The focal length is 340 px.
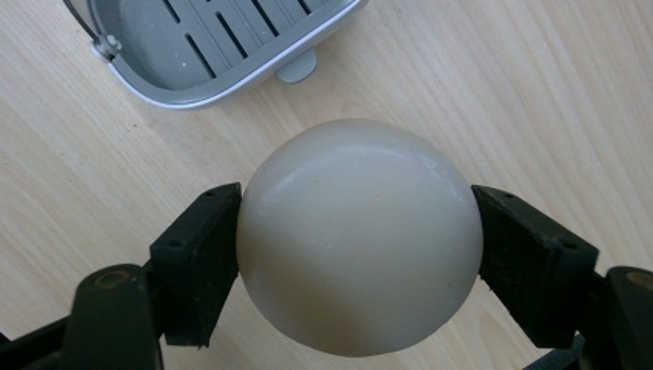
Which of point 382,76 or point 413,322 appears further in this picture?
point 382,76

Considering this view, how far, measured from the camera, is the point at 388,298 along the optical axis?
77 millimetres

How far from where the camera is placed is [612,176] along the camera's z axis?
215 mm

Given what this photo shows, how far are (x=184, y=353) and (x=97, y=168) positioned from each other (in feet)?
0.429

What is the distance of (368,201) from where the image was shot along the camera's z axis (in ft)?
0.237

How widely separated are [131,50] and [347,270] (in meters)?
0.138

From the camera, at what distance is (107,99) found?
7.25 inches

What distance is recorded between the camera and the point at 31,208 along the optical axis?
19.5 cm

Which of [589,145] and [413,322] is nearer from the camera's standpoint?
[413,322]

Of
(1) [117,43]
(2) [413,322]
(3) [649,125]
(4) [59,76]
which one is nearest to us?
(2) [413,322]

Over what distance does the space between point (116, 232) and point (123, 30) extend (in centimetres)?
11.7

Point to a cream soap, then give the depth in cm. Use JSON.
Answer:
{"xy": [358, 235], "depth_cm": 7.4}

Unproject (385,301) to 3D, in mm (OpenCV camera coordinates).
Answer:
(14, 27, 77)

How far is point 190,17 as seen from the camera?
5.86 inches

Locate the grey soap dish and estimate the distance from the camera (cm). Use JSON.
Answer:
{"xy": [231, 73], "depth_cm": 14.3}

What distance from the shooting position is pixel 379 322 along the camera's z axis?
0.078 meters

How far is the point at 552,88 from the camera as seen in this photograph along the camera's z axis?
199mm

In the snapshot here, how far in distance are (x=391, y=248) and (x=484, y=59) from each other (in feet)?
0.543

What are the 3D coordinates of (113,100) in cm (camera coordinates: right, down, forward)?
(-11.8, -4.6, 18.5)
